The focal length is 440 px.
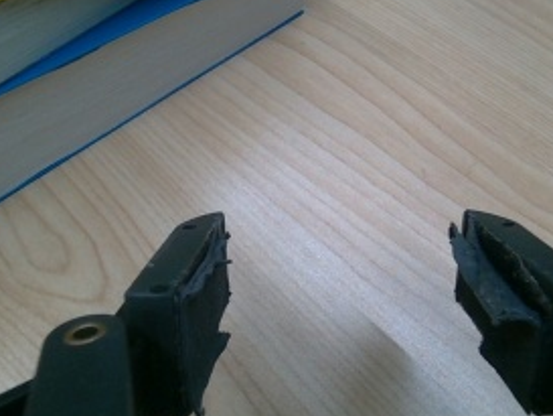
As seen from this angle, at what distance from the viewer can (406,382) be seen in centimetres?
11.3

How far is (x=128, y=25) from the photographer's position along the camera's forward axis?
0.13m

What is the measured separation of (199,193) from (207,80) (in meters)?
0.05

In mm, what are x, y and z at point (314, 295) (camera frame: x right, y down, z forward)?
(11, 25, 124)

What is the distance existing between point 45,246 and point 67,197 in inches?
0.64

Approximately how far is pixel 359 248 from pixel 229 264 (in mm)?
39

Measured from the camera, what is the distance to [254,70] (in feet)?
0.56

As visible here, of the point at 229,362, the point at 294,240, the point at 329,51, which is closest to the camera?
the point at 229,362

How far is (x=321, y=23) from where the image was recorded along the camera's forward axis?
0.19 meters

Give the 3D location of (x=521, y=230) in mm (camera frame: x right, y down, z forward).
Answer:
(48, 4, 83)

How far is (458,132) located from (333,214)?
0.215ft

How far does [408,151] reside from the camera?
6.19 inches

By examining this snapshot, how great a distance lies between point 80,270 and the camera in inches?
4.79

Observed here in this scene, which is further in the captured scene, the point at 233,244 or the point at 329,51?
the point at 329,51

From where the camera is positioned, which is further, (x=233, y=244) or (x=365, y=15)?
(x=365, y=15)

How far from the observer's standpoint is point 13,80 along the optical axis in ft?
0.36

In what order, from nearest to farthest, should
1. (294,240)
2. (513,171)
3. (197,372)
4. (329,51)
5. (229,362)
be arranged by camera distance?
1. (197,372)
2. (229,362)
3. (294,240)
4. (513,171)
5. (329,51)

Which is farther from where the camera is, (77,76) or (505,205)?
(505,205)

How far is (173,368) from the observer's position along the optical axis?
68 millimetres

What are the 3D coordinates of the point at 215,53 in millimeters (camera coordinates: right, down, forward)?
(-22, -57, 164)

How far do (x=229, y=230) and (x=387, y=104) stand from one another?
0.270 feet

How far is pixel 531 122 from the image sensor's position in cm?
17.3

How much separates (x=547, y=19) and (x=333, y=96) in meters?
0.14
